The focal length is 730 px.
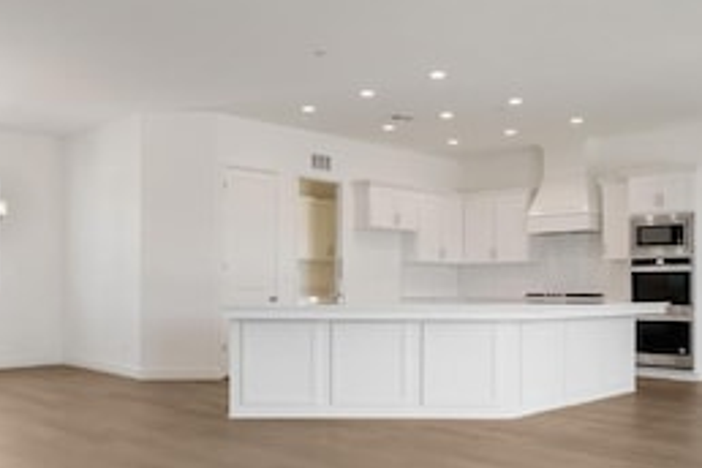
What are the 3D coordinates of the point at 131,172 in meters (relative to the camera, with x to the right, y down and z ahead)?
(-2.54, -0.68, 8.55)

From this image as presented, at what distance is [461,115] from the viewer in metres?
8.73

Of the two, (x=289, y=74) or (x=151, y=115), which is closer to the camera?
(x=289, y=74)

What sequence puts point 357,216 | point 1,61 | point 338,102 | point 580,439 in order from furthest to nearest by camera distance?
point 357,216
point 338,102
point 1,61
point 580,439

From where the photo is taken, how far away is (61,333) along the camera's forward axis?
985 centimetres

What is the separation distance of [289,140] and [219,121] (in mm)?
1071

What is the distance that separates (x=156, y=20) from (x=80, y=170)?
15.2 feet

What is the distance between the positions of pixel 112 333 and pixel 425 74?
4852 mm

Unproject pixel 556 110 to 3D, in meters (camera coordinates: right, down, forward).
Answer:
(2.33, -1.37, 8.46)

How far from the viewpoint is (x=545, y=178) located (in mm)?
10329

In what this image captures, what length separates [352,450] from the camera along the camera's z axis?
479 cm

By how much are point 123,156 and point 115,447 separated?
468 cm

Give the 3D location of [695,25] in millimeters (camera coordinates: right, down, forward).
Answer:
(2589, -1545, 5666)

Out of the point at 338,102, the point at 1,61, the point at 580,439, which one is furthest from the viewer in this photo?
the point at 338,102

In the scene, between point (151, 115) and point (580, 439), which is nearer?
point (580, 439)

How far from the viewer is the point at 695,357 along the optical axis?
8613 mm

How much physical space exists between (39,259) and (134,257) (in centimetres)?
210

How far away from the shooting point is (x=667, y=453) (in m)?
4.75

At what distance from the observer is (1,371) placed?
29.5ft

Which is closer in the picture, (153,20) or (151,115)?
(153,20)

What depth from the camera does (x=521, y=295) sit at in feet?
35.8

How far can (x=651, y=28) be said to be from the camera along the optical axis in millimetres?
5744

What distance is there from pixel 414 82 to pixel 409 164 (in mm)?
3751
